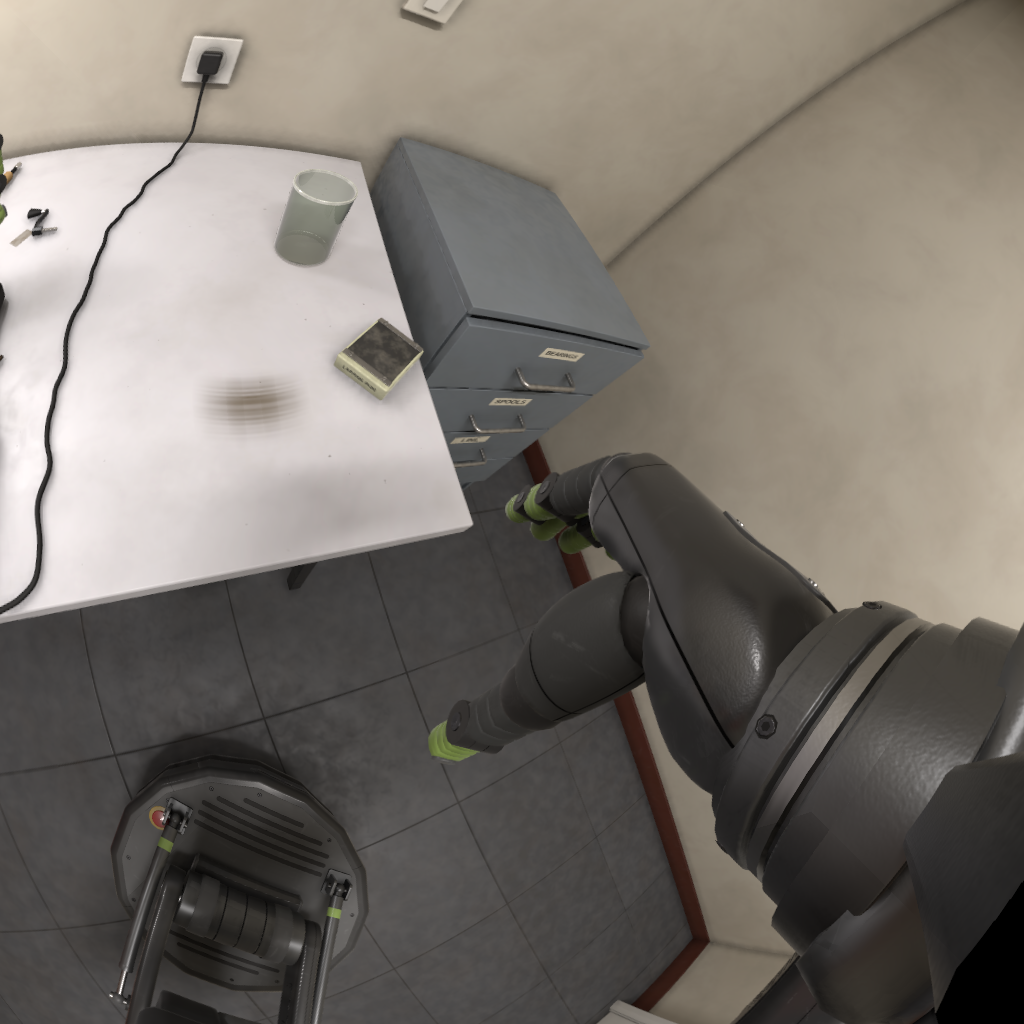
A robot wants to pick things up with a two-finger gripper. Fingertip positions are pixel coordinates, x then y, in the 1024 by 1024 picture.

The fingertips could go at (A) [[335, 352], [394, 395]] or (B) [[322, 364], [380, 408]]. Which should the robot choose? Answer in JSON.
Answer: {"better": "A", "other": "misses"}

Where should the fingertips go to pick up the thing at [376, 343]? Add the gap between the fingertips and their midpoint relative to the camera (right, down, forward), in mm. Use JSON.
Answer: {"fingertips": [[349, 339], [407, 383]], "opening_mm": 90, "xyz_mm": [-159, -179, 490]}

